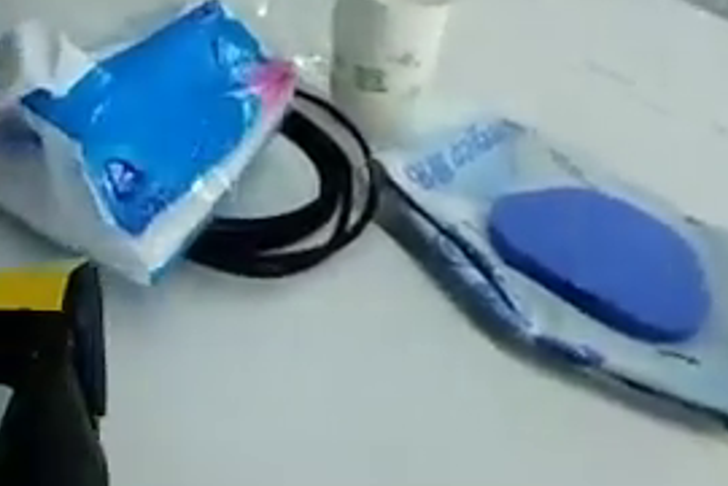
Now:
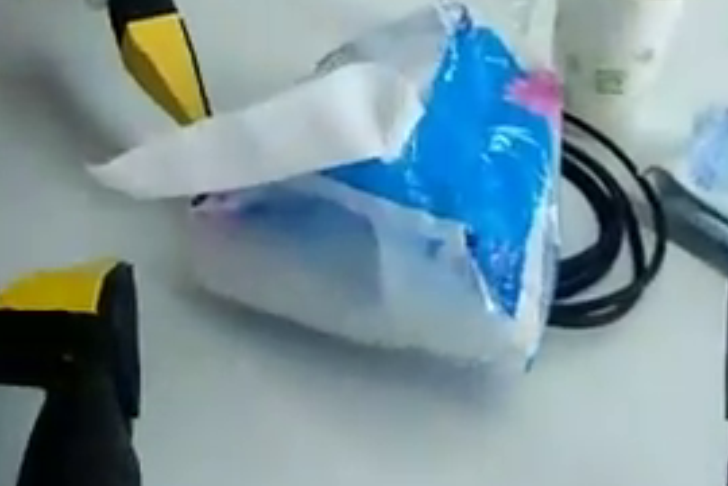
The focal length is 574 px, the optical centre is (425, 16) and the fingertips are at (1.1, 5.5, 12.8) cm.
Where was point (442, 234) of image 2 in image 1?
[77, 153]
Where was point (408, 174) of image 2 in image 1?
[75, 111]
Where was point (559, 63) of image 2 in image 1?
[330, 57]
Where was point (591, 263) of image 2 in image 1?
[290, 226]
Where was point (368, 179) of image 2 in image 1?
[43, 108]
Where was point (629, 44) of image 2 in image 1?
[386, 46]
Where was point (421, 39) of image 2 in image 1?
[165, 19]
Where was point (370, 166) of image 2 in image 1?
[42, 96]
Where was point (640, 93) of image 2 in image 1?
[406, 93]
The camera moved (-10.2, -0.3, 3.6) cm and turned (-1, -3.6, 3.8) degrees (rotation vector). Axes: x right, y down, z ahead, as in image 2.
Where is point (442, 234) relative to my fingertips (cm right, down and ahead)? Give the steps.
Same point in image 1: (77, 153)
Lens distortion: too large to triangulate
Estimated depth: about 12.7 cm
Right of the camera: about 0.4 cm
Down from the camera: about 5.1 cm
Offset = (right, down, depth) - fingertips = (0.4, 5.1, 12.7) - (1.1, 5.5, 12.8) = (-0.7, -0.4, -0.1) cm
Between the fingers? yes
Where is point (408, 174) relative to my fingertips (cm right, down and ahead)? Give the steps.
Same point in image 1: (75, 111)
Lens distortion: too large to triangulate
Estimated depth: about 13.9 cm
Right of the camera = (x - centre x) * depth / focal length = (408 - 425) * 13.9 / 574 = -0.4 cm
Down from the camera = (y - centre y) * depth / focal length = (174 - 16) * 13.9 / 574 = 3.8 cm
Offset = (right, down, depth) - fingertips = (-0.4, 3.8, 13.9) - (1.1, 5.5, 12.8) = (-1.5, -1.7, 1.1) cm
Between the fingers? maybe
